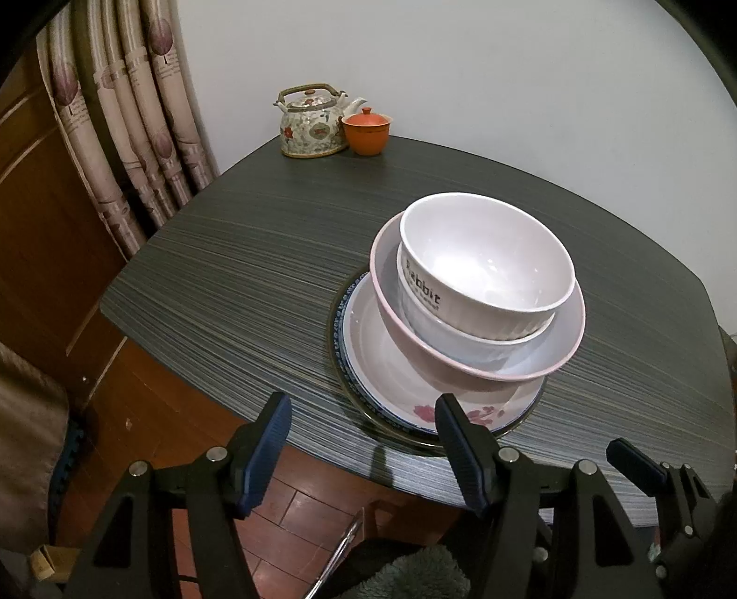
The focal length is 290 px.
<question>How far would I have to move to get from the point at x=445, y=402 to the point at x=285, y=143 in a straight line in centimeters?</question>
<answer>52.6 centimeters</answer>
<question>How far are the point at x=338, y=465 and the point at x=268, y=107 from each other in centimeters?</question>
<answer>79.1 centimeters</answer>
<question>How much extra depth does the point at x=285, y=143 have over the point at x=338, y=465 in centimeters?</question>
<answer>28.1 centimeters</answer>
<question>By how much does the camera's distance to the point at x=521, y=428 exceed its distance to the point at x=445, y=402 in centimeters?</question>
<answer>8.9 centimeters</answer>
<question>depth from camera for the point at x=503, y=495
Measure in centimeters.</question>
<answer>6.0 centimeters</answer>
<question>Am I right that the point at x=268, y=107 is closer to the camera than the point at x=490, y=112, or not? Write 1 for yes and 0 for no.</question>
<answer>0</answer>
